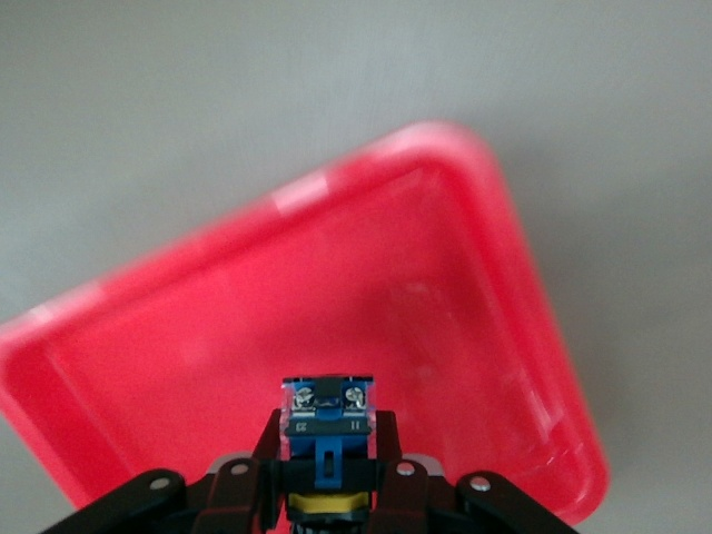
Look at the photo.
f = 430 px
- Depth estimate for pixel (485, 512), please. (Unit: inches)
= 4
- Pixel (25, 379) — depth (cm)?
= 27
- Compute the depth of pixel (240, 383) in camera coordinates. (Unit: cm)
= 28
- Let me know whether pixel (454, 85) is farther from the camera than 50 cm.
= no
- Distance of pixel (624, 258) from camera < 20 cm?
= no
